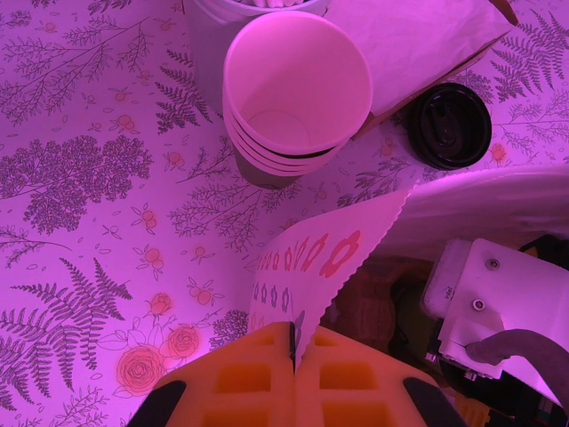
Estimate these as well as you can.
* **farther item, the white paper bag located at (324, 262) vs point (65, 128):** point (65, 128)
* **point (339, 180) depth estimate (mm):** 361
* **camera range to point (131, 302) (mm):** 308
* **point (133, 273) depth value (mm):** 313
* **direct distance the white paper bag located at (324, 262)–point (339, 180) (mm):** 284
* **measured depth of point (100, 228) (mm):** 314
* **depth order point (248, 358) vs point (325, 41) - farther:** point (325, 41)
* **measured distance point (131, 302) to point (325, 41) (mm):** 266
